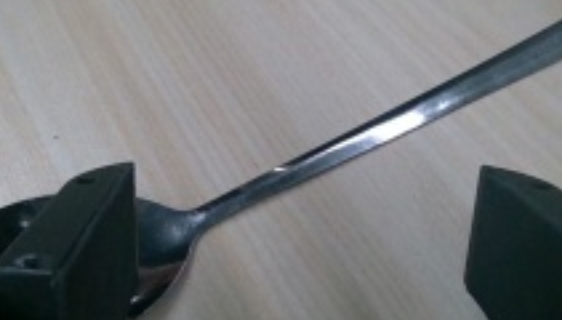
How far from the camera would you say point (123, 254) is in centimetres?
8.9

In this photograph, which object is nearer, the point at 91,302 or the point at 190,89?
the point at 91,302

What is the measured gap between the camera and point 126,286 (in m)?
0.090

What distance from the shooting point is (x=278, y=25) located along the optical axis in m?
0.164

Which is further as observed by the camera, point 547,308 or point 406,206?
point 406,206

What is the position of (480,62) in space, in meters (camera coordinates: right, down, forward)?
(0.054, -0.026, 0.160)

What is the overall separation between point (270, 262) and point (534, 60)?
0.092 metres

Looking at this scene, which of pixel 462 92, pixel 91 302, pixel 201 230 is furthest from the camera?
pixel 462 92

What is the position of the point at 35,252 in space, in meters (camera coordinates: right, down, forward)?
(-0.030, 0.011, 0.068)

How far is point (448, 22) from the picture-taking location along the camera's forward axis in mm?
166

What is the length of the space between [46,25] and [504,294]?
0.137 m

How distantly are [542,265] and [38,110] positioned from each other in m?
0.124

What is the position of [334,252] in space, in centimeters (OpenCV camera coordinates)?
(1.2, 2.1, 13.5)

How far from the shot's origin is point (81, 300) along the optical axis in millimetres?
71

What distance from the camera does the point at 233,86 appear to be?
0.506ft

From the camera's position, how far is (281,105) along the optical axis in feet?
0.500

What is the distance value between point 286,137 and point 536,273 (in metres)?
0.078

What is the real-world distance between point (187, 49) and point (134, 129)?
2.8cm

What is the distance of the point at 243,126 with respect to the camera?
14.9 centimetres

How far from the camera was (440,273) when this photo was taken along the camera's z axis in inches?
5.28

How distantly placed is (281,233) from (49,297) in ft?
0.253

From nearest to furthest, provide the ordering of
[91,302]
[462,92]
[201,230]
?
[91,302], [201,230], [462,92]
